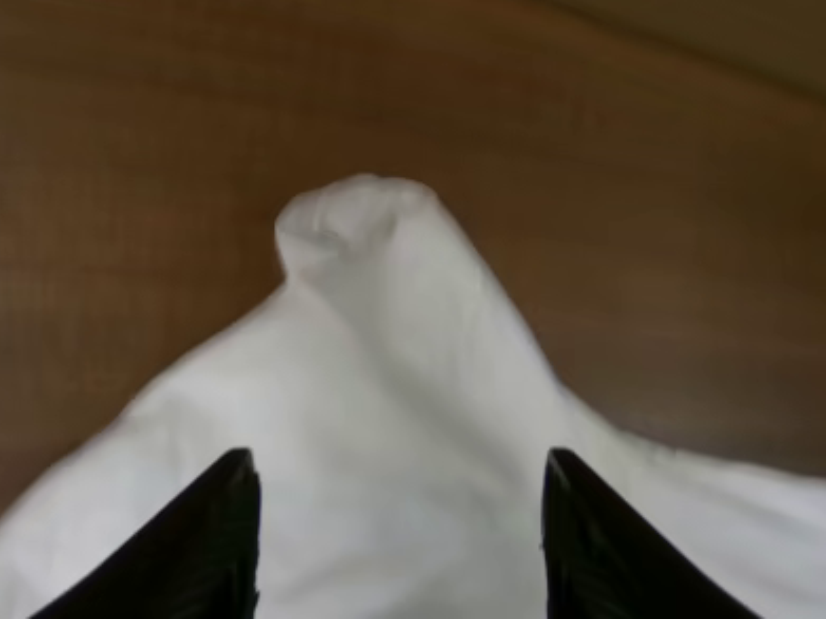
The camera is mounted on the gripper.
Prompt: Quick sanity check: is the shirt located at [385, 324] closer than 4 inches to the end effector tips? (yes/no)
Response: no

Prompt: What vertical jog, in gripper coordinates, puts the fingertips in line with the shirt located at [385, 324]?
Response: down: 2.9 inches

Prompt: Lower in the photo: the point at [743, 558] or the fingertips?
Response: the point at [743, 558]

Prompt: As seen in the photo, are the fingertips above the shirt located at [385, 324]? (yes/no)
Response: no

